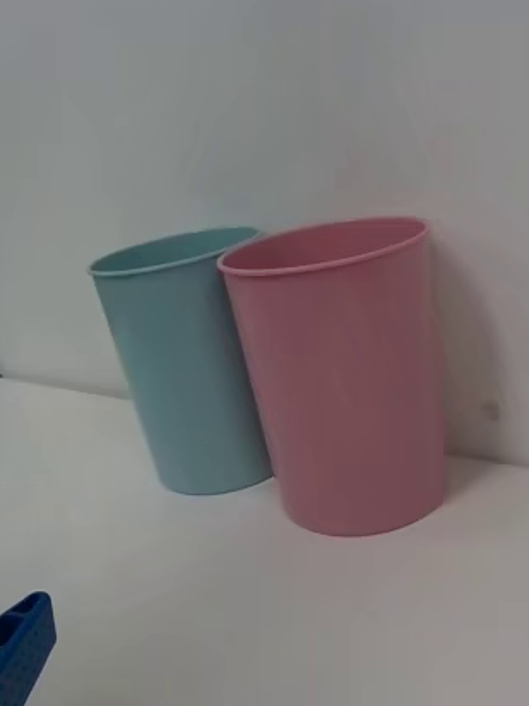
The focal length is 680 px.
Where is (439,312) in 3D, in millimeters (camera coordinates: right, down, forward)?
(152, -34, 583)

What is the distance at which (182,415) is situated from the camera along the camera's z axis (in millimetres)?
609

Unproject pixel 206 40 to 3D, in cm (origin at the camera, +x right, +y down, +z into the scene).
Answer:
(-5.2, -28.4, 64.2)

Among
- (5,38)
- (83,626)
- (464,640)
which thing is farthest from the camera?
(5,38)

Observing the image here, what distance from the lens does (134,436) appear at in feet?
2.659

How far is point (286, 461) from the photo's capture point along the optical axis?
21.41 inches

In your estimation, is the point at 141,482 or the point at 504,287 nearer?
the point at 504,287

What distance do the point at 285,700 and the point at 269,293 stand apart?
0.265m

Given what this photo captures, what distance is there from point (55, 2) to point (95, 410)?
0.478 meters

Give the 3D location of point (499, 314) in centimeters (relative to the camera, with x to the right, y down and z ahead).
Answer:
(19.3, -3.1, 54.9)

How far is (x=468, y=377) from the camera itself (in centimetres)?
58.8

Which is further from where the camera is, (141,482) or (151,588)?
(141,482)

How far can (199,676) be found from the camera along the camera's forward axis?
42.0 centimetres

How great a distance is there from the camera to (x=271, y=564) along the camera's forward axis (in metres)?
0.518

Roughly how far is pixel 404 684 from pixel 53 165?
727 mm

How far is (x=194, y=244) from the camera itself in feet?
2.325

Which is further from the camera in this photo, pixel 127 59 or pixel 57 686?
pixel 127 59

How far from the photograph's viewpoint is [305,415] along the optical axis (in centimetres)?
50.9

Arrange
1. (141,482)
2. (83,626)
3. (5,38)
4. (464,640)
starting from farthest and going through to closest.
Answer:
(5,38) > (141,482) > (83,626) > (464,640)

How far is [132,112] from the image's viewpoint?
737 millimetres

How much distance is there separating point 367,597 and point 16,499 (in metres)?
0.421

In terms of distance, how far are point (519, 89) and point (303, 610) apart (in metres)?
0.397

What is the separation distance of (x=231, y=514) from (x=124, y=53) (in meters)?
0.476
